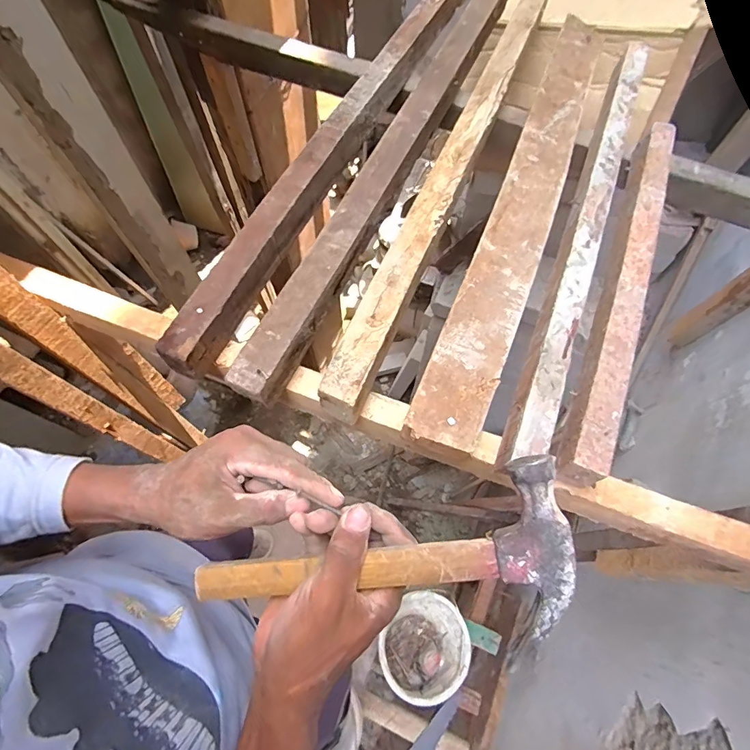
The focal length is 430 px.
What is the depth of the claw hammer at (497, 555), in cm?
29.2
